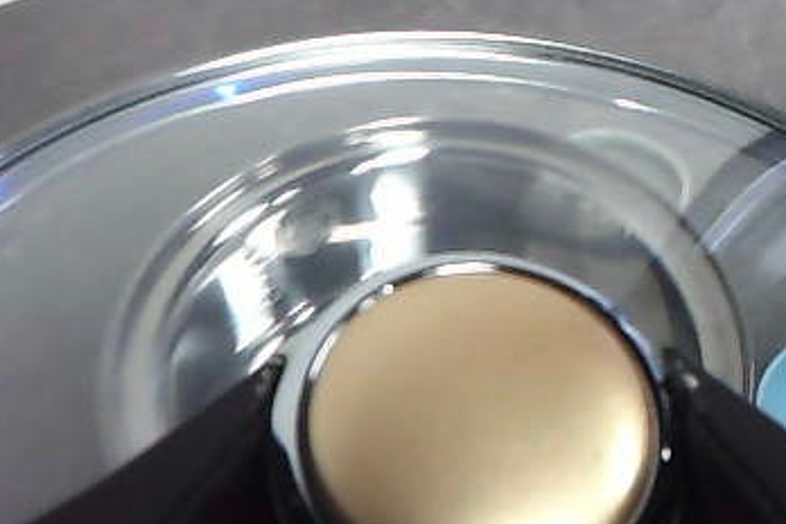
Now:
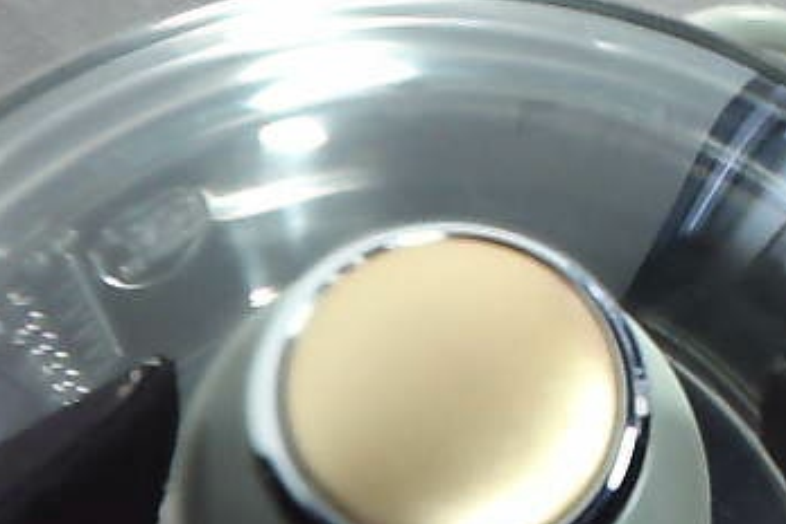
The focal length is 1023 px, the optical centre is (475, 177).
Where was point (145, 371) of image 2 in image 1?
on the gripper
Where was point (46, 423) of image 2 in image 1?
on the gripper
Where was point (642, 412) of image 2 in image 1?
moved
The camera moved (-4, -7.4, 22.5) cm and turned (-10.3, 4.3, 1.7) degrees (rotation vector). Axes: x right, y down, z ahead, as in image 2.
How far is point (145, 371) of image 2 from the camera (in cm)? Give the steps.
Match in image 1: it moves with the camera, so can't triangulate
Estimated depth ≈ 12.3 cm
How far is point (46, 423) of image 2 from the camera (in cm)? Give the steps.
Match in image 1: it moves with the camera, so can't triangulate
Estimated depth ≈ 10.9 cm
